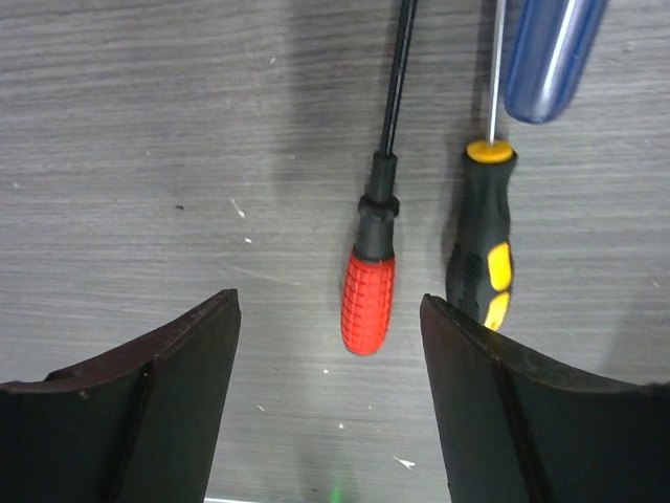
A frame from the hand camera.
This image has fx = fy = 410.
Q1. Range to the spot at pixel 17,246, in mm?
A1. It's 207 mm away.

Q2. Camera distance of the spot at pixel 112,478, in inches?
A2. Roughly 2.7 in.

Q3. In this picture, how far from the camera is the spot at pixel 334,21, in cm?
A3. The camera is 12.5 cm from the spot at pixel 334,21.

